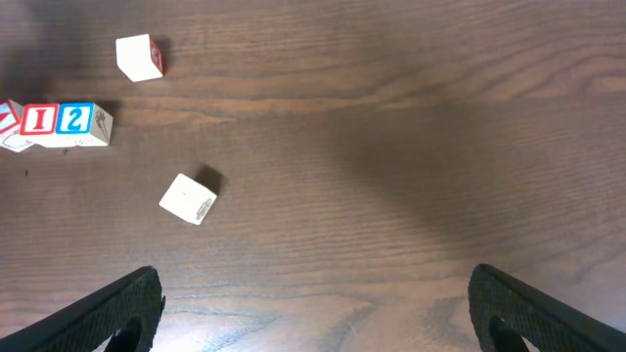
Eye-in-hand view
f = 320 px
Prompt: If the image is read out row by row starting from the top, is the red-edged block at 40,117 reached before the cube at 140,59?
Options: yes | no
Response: no

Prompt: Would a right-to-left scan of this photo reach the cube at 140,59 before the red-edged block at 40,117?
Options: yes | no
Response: yes

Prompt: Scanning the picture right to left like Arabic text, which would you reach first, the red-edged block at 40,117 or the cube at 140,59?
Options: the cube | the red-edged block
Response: the cube

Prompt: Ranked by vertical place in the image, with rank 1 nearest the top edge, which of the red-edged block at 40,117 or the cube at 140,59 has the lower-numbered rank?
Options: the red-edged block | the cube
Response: the cube

